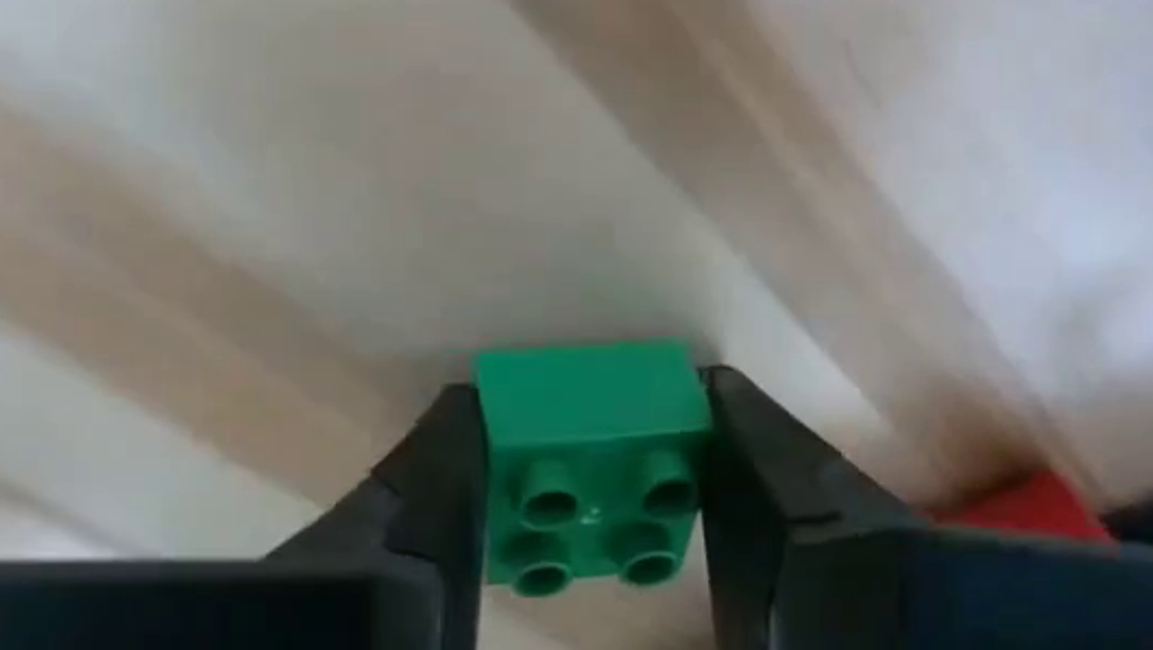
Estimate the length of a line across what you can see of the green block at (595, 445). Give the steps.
Actual size ≈ 3.4 cm
Opposite edges: (590, 347), (602, 574)
Apparent size = √((602 - 590)² + (574 - 347)²) = 227 px
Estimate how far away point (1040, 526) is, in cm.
11.7
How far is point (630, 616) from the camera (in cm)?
15.4
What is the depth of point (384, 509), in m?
0.067
